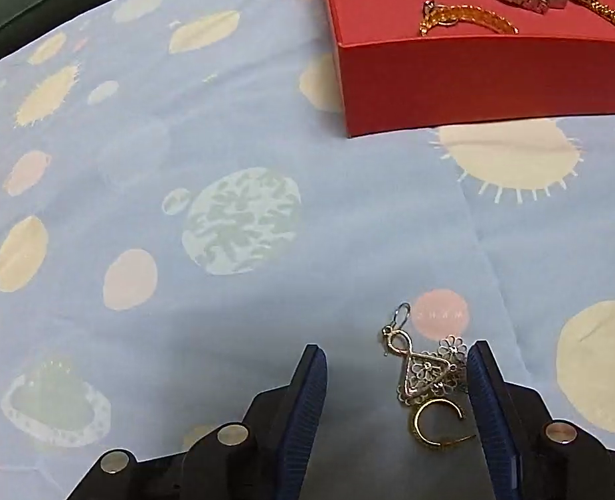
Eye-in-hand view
Question: Which one is closer up, point (60,147) or point (565,76)?
Answer: point (565,76)

Question: Guess how far point (113,276) is from the lens. Use centimeters.
Answer: 16.6 centimetres

Question: Quick one: how much further out is point (127,276) than point (488,296) in centimeters?
Answer: 3.2 centimetres

Question: depth from camera for point (461,233)
Use centimeters.
Answer: 14.5 centimetres

Question: Taking depth into account, what's the distance between point (127,276) and point (366,414) in centimeters?
Answer: 11.2 centimetres

Question: Estimate the camera's range to point (366,414). Use centimeters.
Answer: 12.4 centimetres

Question: Distance of point (488,296) relative to point (113,276) in centimeters?
Answer: 15.2 centimetres

